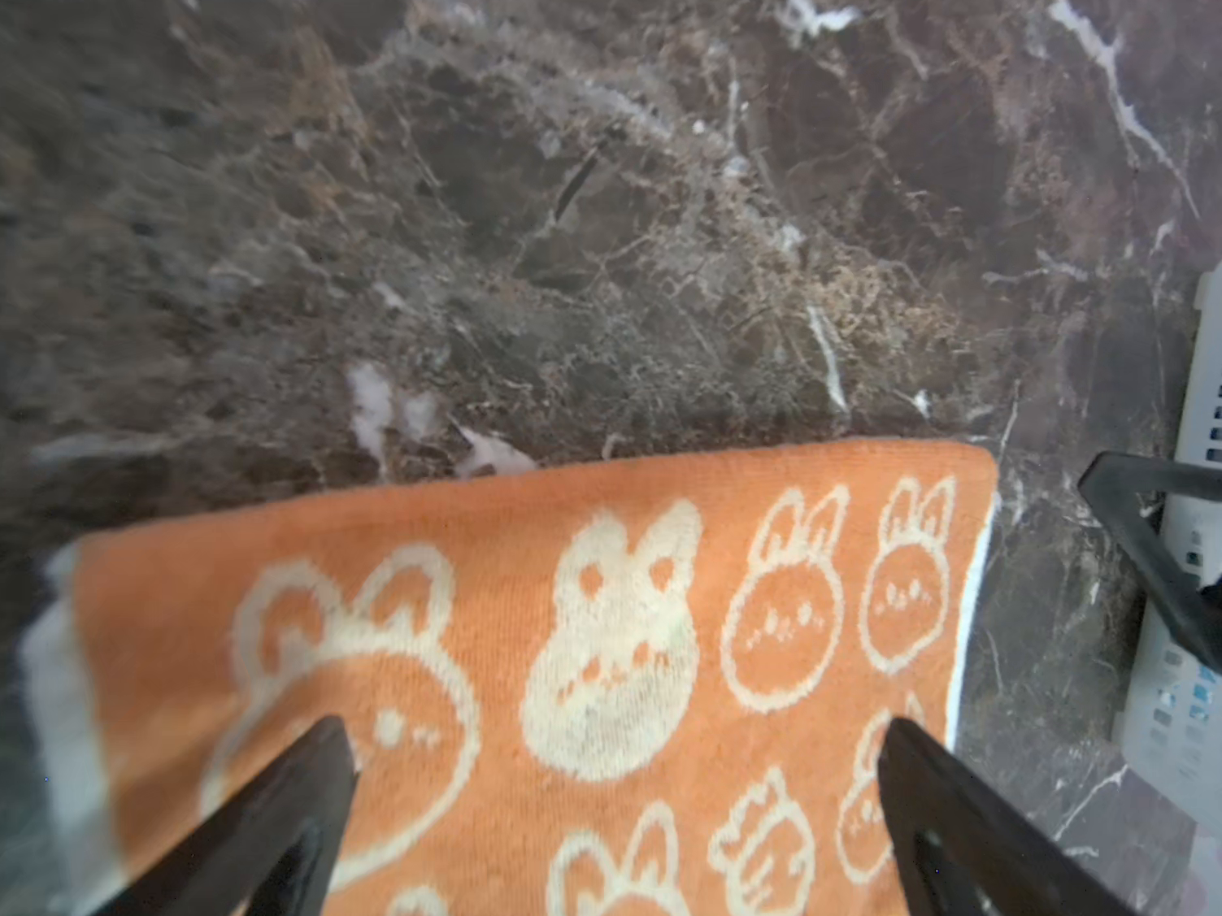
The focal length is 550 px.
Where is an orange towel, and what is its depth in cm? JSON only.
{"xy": [616, 659], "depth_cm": 13.4}
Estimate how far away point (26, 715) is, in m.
0.089
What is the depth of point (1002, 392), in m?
0.219
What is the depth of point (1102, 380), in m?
0.261
